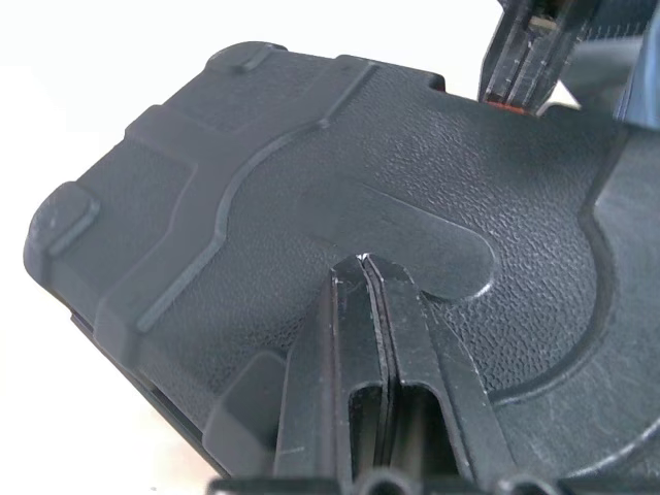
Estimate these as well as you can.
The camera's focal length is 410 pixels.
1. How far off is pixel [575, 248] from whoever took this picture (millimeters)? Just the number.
106
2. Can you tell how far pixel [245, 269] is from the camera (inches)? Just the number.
5.0
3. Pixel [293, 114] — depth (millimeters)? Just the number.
169
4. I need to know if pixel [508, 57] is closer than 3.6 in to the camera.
no
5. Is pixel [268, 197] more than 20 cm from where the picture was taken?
no
